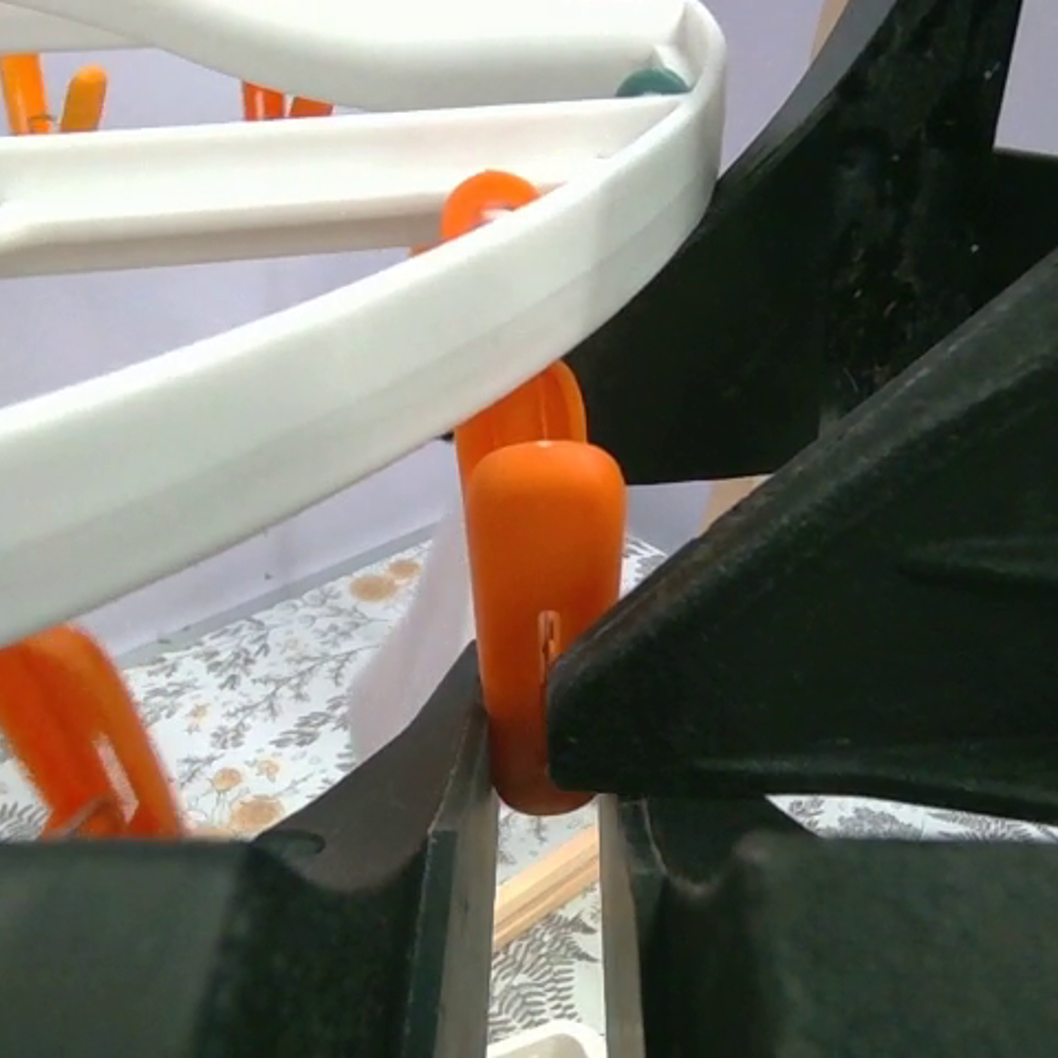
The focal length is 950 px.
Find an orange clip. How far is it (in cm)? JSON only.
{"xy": [541, 483], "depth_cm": 8.9}
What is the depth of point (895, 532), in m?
0.074
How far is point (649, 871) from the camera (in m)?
0.064
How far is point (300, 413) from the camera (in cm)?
8.3
